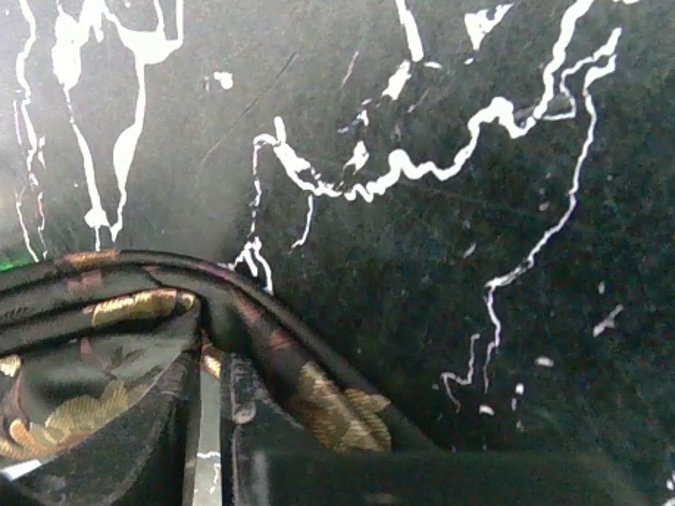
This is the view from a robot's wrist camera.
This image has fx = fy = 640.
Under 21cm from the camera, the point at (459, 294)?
yes
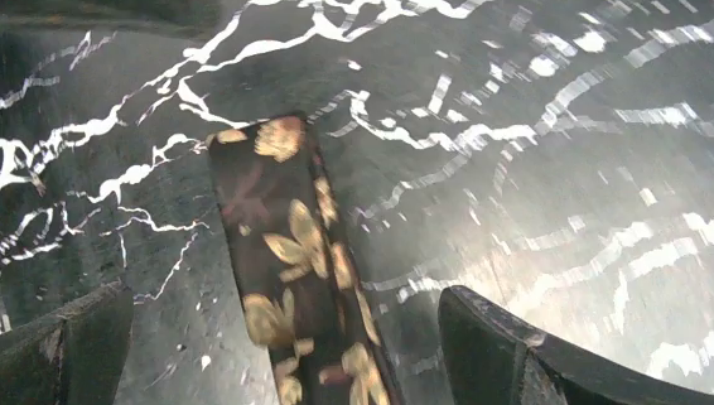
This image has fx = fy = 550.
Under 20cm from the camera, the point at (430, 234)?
no
